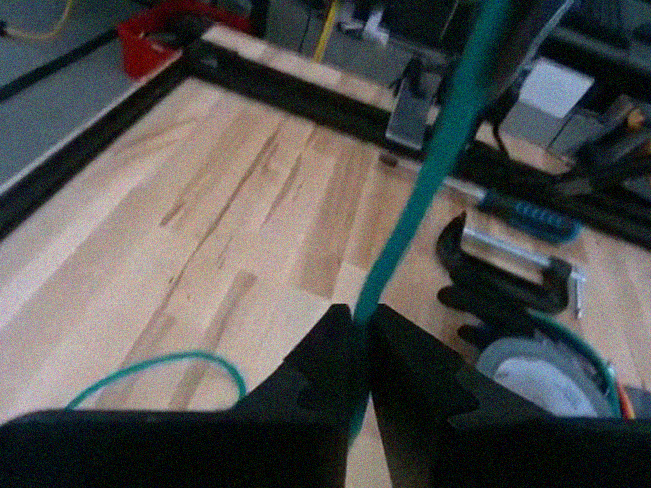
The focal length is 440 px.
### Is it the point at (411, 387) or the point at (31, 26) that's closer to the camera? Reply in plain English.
The point at (411, 387) is nearer.

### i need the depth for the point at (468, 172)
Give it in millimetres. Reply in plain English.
I'd say 588 mm.

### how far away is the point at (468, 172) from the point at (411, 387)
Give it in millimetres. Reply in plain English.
I get 560 mm.

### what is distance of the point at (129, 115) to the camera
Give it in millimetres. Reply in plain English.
It's 485 mm away.

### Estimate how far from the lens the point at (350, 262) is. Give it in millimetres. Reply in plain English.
Somewhere near 440 mm.

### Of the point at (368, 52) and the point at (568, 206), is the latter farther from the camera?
No.

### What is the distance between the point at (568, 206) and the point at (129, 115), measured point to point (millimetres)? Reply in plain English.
Somewhere around 564 mm.

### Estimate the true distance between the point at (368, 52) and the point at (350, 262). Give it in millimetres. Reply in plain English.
Around 2826 mm, point to point.

